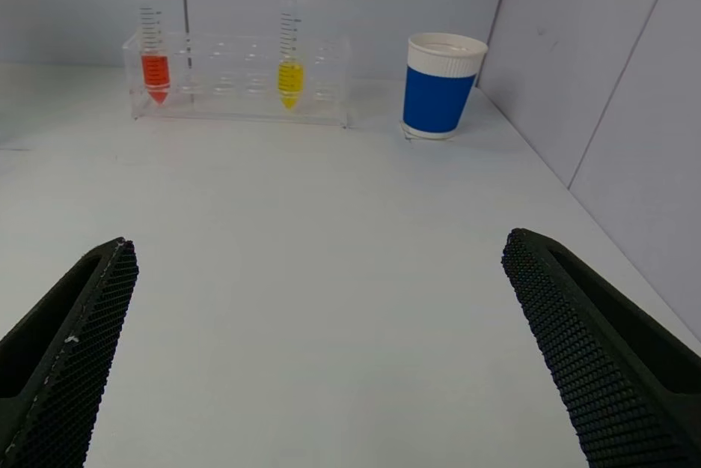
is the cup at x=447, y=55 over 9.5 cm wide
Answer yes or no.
No
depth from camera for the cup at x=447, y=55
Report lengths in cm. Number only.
45.4
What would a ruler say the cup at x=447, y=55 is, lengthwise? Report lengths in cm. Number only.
10.8
